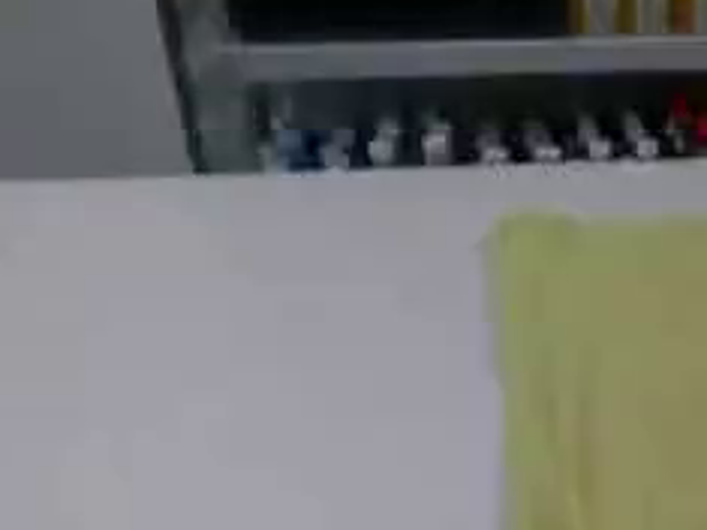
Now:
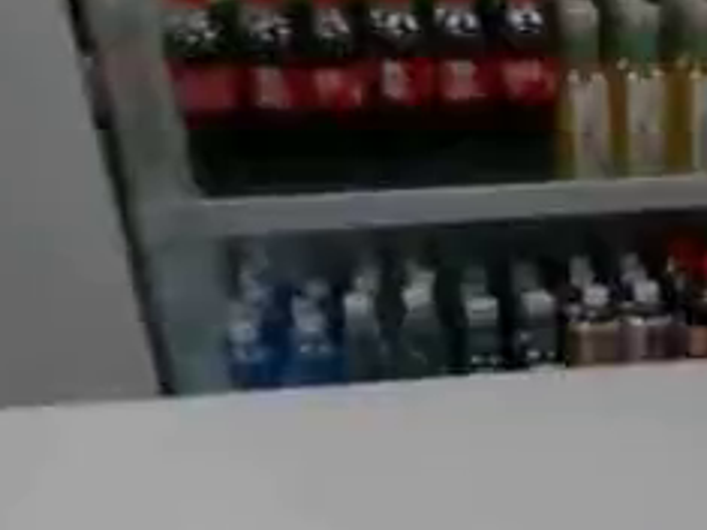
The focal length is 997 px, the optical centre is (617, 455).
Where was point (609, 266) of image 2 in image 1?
[613, 124]
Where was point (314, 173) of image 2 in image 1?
[343, 23]
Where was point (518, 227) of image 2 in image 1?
[532, 84]
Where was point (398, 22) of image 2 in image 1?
out of view
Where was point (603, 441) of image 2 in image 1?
[605, 211]
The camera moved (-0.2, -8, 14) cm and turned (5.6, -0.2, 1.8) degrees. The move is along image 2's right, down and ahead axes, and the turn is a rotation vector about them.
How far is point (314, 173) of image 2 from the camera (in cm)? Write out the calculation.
Match in image 1: (343, 23)
Lens distortion: small
With the camera's turn undone = (343, 23) rotated by (-5.6, 0.2, -1.8) degrees = (345, 143)
Parallax in x = 345 - 314 = 31 px
Pixels from centre = 345 - 617 = -272 px
Depth = (focal length · move right - pixels from centre · move ahead) / parallax = (997 · (-0.2) - (-272) · 14) / 31 = (-199.4 - (-3808)) / 31 = 3608.6 / 31 = 116.4 cm
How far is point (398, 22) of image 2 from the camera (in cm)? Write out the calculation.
Match in image 1: out of view, so can't triangulate
Estimated depth ≈ 111.0 cm
